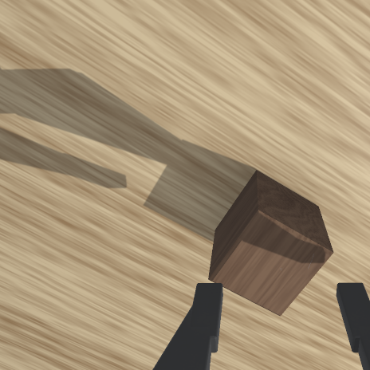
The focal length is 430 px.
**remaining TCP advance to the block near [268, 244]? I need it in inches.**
About 0.6 inches.

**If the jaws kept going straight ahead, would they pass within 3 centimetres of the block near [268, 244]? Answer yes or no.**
Yes.

